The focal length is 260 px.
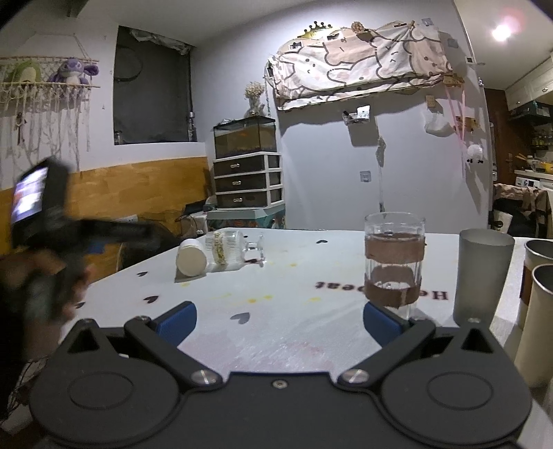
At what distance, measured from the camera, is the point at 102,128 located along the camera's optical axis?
0.897m

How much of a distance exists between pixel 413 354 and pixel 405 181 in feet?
3.903

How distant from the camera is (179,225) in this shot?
4.430 ft

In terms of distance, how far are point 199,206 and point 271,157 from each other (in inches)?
21.44

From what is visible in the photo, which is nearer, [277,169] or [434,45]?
[434,45]

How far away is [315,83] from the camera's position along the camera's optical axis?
1094mm

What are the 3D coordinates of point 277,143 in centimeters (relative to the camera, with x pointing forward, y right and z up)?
(132.2, -2.5, 52.0)

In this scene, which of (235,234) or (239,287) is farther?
(235,234)

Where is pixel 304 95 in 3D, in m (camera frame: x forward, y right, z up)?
(1.137, 0.111, 0.718)

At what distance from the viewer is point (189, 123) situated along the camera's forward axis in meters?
1.482

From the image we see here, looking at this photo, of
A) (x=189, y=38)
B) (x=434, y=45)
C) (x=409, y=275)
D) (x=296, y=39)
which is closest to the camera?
(x=409, y=275)

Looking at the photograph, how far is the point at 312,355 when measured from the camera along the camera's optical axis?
0.246 m

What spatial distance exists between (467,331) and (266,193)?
117.9 cm

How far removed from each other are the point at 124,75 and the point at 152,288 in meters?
1.298

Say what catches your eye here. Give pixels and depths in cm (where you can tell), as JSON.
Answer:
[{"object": "glass mug", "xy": [394, 262]}, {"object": "cup", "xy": [191, 257], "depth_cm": 47.5}]

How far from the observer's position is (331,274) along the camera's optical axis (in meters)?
0.439

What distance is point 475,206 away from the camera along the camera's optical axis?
0.944m

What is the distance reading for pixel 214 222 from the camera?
4.237ft
